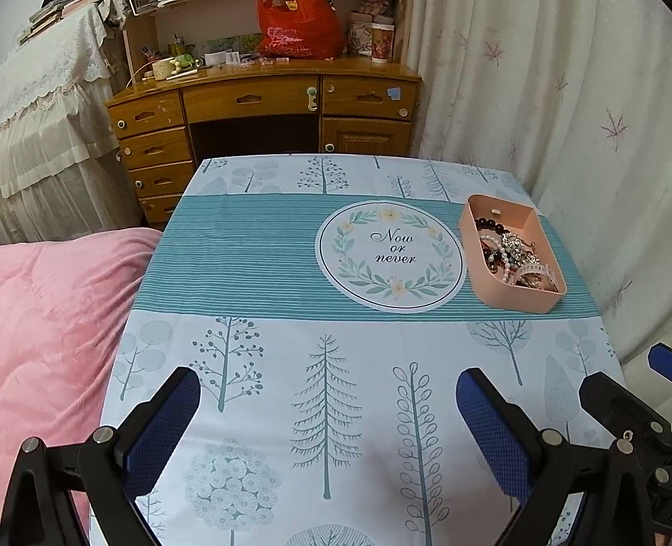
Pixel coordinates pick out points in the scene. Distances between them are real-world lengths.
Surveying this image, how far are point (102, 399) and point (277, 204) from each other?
45.9 cm

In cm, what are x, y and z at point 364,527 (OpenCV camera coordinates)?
(2.7, 21.8, 19.4)

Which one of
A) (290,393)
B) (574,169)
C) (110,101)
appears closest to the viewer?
(290,393)

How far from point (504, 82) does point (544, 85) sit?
0.17 m

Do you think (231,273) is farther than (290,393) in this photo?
Yes

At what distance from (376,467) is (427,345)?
0.14 meters

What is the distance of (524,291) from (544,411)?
0.15 m

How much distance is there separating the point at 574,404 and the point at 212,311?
45.4 cm

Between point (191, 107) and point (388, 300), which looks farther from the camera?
point (191, 107)

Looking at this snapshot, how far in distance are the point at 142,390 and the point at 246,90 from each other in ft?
3.29

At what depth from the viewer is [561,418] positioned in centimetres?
25.2

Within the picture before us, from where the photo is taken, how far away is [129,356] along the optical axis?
282 mm

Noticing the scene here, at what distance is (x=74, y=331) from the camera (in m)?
0.42

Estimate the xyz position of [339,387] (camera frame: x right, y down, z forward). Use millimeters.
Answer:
(4, 111, 283)

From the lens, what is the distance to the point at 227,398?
0.874 ft

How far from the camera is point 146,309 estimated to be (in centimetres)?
32.5

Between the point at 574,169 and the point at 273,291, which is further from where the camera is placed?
the point at 574,169

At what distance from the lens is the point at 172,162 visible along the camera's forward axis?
3.492ft

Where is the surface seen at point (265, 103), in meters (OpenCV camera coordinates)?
(-0.244, -0.603, 0.943)

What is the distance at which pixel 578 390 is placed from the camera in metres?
0.27

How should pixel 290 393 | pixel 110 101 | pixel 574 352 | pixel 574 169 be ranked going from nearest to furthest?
1. pixel 290 393
2. pixel 574 352
3. pixel 574 169
4. pixel 110 101

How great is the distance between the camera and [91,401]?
0.36m

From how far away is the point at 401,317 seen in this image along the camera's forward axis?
33.8 centimetres
